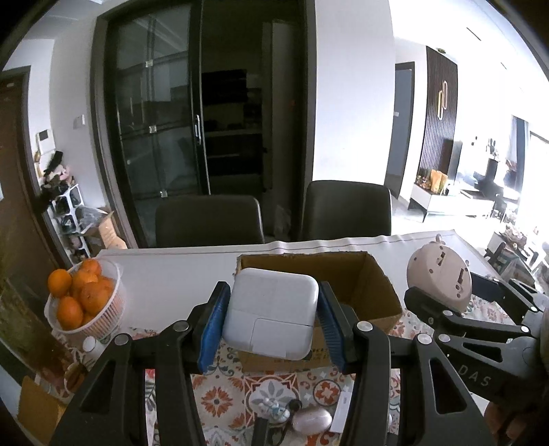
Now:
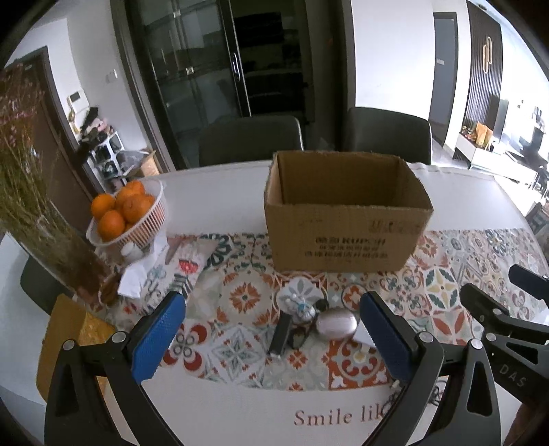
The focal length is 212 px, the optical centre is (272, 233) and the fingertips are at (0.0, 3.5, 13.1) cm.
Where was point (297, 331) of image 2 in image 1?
[274, 430]
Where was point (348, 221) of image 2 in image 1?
[317, 335]
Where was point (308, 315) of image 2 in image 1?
[283, 417]
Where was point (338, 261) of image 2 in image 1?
[307, 362]
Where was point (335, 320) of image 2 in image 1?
[310, 419]
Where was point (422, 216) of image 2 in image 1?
[392, 321]
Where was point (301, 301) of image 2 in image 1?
[274, 405]
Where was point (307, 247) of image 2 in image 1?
[276, 355]
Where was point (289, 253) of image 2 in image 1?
[257, 359]
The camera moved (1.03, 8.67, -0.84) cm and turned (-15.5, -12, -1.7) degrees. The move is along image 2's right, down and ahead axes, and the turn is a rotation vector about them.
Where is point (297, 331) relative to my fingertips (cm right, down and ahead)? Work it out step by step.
In image 1: (274, 430)
Lens distortion: too large to triangulate
Estimated depth ≈ 29.3 cm
Right of the camera ≈ 3.8 cm
Down from the camera ≈ 14.9 cm
Offset = (right, down, depth) - fingertips = (3.8, 14.9, 29.3) - (0.0, 3.5, 13.1) = (3.8, 11.4, 16.2) cm
Is that point where the fingertips would close? no
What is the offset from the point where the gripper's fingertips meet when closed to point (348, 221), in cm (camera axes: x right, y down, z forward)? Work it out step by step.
In image 1: (317, 335)
Lens distortion: too large to triangulate
Estimated depth ≈ 25.4 cm
Right of the camera ≈ 9.7 cm
Down from the camera ≈ -1.5 cm
Offset = (right, down, depth) - fingertips = (9.7, -1.5, 25.4) - (0.0, 3.5, 13.1) = (9.7, -5.0, 12.3) cm
Is that point where the fingertips would close? no
